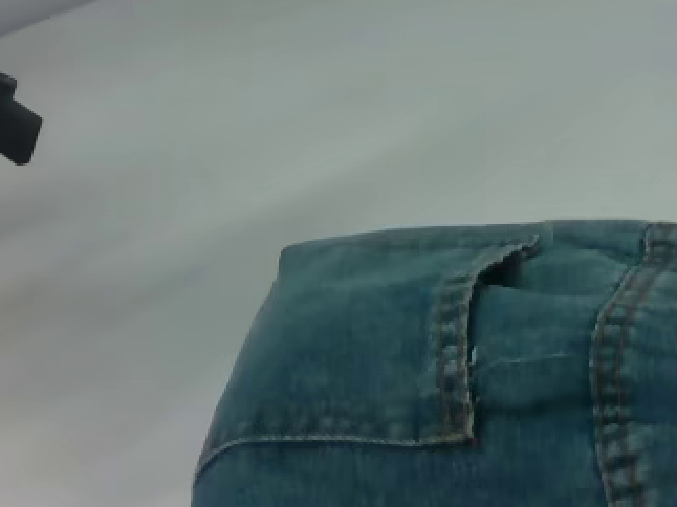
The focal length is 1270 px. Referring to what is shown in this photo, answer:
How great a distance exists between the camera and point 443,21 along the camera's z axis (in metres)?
0.717

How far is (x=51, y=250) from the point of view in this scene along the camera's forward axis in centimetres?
59.3

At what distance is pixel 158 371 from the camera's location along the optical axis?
484mm

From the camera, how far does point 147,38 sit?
819 millimetres

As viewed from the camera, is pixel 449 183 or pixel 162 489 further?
pixel 449 183

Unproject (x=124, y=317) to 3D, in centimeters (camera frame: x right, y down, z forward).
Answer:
(-8.7, 2.6, 52.6)

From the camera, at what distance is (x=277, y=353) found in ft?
1.194

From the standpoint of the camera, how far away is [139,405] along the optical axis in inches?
18.44

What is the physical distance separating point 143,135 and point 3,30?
27.7 cm

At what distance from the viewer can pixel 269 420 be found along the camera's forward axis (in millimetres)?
344

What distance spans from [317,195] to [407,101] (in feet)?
0.302

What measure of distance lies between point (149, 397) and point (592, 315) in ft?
0.648

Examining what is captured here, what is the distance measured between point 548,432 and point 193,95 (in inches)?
17.19

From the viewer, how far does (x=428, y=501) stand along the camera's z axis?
31.5cm

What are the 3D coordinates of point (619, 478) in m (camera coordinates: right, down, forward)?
(0.068, 0.054, 0.307)

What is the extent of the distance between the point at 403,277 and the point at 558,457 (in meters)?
0.084

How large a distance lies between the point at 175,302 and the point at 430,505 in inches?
9.15

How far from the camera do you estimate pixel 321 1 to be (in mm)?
800

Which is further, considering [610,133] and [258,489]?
[610,133]

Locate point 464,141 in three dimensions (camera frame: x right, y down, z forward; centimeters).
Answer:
(5.8, -5.2, 58.1)

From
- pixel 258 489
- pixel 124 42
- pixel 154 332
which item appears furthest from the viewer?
pixel 124 42

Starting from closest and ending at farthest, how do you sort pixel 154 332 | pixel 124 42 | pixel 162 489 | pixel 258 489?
1. pixel 258 489
2. pixel 162 489
3. pixel 154 332
4. pixel 124 42

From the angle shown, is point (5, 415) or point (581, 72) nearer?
point (5, 415)
